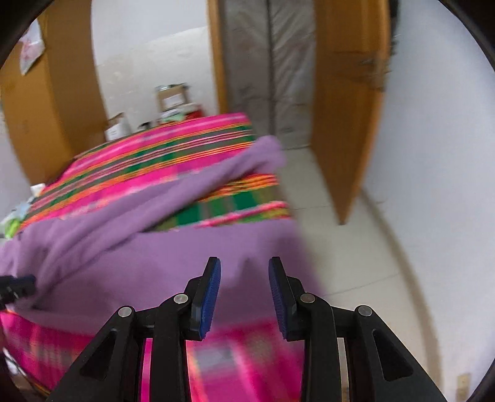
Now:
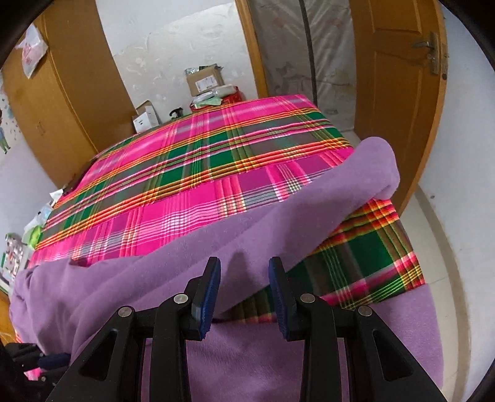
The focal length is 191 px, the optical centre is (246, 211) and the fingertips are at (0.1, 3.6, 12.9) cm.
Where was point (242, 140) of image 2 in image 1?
[186, 146]
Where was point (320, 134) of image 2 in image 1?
[240, 140]
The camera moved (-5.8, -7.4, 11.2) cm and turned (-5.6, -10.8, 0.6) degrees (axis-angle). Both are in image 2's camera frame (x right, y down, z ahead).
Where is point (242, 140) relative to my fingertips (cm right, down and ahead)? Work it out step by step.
In image 1: (186, 146)
Lens distortion: too large to triangulate
Depth ≈ 29.3 cm
Right of the camera ≈ -0.6 cm
Down from the camera ≈ -11.6 cm
Offset = (right, down, depth) − fingertips = (-0.6, -11.6, 29.3) − (0.1, 3.6, 12.9) = (-0.7, -15.2, 16.4) cm
If I closed now, would that point be between the fingertips? no
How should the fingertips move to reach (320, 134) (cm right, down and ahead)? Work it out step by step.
In image 1: (240, 140)
Lens distortion: too large to triangulate
Depth ≈ 26.4 cm
Right of the camera ≈ 11.6 cm
Down from the camera ≈ -12.1 cm
Offset = (right, down, depth) − fingertips = (11.6, -12.1, 26.4) − (0.1, 3.6, 12.9) = (11.5, -15.7, 13.5) cm
If I closed now, would that point be between the fingertips? no
